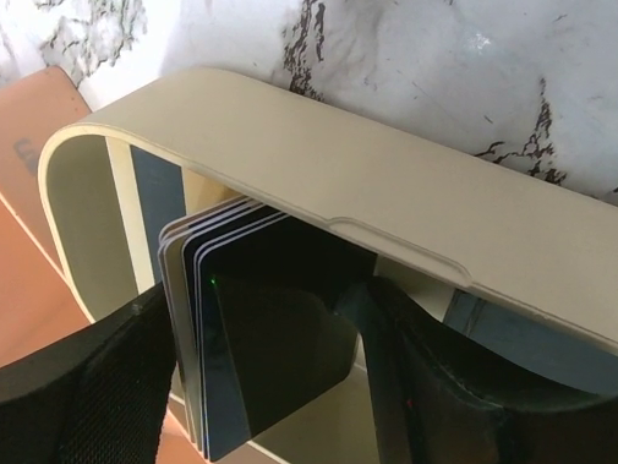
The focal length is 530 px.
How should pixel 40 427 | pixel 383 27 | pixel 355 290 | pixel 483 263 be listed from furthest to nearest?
pixel 355 290 → pixel 383 27 → pixel 483 263 → pixel 40 427

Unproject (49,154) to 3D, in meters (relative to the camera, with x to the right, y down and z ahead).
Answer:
(-0.060, -0.018, 0.120)

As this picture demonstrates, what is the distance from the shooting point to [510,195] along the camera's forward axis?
103 mm

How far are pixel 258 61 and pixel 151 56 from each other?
3.8cm

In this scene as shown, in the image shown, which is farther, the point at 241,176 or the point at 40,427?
the point at 241,176

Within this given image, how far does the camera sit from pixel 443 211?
0.097 metres

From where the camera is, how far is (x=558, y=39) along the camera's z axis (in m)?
0.098

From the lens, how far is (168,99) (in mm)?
116

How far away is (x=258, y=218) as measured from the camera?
4.35 inches

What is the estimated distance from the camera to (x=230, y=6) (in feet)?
0.420

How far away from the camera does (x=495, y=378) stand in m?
0.077

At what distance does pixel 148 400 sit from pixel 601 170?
105 mm

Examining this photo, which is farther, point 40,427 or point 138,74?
point 138,74

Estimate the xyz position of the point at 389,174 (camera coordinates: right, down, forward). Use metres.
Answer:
(0.016, -0.011, 0.104)

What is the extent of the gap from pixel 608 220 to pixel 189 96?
0.296 ft

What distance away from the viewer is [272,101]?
0.122 m

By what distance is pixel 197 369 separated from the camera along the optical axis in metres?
0.118

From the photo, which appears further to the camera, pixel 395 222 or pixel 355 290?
pixel 355 290

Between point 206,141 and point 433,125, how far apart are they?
0.052 meters

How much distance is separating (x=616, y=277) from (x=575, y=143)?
32 millimetres

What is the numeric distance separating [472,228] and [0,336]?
18.9 cm

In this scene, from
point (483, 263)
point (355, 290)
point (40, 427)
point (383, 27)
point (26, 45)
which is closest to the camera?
point (40, 427)

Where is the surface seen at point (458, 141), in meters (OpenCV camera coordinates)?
(0.034, -0.020, 0.120)
